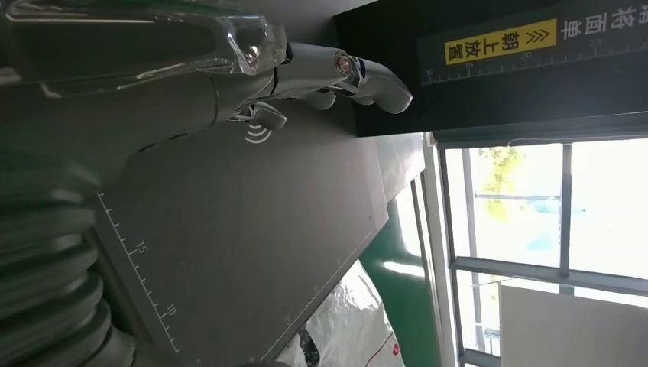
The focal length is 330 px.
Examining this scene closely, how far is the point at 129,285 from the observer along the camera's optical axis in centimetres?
17.6

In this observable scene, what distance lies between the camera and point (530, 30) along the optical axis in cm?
26.6

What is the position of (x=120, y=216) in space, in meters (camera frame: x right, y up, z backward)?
(-0.107, -0.016, -0.173)

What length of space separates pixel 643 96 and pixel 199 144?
0.325 meters

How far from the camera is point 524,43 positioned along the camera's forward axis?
0.272m

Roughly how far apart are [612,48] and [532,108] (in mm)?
64

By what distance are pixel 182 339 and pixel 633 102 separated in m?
0.363

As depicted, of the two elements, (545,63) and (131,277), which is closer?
(131,277)

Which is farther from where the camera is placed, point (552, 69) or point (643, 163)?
point (643, 163)

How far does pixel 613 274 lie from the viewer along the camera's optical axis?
251.7 cm

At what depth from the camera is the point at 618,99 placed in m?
0.253

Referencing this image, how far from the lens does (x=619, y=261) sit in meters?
2.473

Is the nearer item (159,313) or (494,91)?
(159,313)

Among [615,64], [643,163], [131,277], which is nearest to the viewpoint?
[131,277]

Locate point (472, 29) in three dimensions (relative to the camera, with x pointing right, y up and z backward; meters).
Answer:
(0.131, 0.138, -0.289)

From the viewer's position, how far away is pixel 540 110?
285 mm

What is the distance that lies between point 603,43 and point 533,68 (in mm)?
45

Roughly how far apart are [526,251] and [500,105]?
3.134m

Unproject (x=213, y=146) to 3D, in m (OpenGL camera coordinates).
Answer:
(-0.076, 0.028, -0.229)

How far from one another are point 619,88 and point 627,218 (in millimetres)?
2909

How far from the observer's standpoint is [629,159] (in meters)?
2.291

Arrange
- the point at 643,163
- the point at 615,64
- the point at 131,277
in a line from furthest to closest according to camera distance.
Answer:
the point at 643,163, the point at 615,64, the point at 131,277

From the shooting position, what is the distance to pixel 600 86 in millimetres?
256
